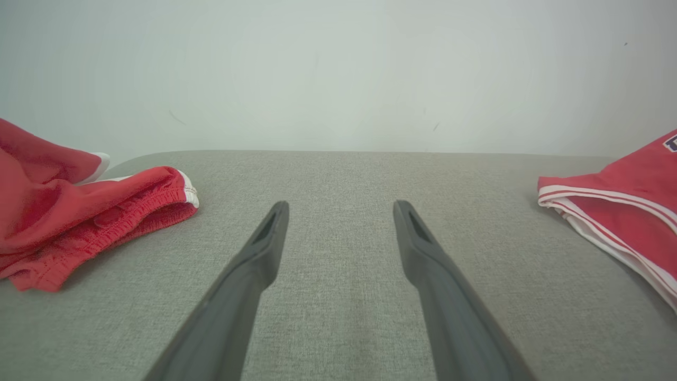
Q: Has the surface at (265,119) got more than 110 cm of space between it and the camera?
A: No
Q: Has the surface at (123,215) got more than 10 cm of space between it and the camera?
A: Yes
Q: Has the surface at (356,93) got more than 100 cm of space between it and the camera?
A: No
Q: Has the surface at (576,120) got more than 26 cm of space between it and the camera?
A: Yes
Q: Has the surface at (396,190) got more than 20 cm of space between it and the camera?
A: Yes
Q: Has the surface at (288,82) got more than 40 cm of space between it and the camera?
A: Yes
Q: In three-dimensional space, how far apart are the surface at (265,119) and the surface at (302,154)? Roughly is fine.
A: 20 cm
